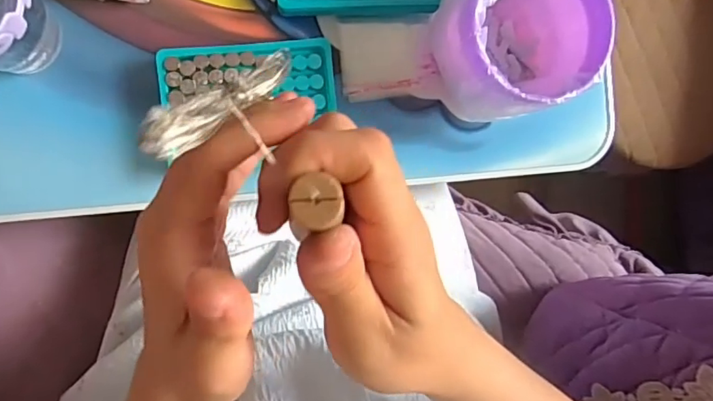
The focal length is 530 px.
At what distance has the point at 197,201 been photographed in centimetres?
17.1

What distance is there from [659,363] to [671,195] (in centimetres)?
73.2

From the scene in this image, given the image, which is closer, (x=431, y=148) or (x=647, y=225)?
(x=431, y=148)

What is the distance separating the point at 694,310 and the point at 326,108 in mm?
299

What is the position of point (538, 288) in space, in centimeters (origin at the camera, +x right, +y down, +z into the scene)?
(18.6, 8.9, 55.8)

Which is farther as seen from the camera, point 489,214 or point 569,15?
point 489,214

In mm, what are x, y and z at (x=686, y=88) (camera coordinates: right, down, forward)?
(463, -160, 762)

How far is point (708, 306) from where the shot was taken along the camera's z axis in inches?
15.00

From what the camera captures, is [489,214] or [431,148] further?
[489,214]

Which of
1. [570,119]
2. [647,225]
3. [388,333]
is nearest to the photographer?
[388,333]

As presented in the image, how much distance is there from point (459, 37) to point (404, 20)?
0.270 feet

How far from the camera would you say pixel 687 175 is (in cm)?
96.5

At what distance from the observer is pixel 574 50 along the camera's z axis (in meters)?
0.408

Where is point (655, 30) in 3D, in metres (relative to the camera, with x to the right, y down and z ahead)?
(0.418, -0.241, 0.755)

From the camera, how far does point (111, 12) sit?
0.395 m

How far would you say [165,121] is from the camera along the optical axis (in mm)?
136

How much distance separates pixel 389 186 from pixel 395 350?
0.056 m

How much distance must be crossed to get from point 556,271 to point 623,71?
359 mm

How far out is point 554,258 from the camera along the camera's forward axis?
22.51 inches

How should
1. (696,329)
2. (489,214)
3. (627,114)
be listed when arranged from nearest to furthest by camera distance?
(696,329) → (489,214) → (627,114)

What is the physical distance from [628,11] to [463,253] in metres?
0.488

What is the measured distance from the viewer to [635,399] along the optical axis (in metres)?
0.388

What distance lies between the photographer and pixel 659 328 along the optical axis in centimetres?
39.4
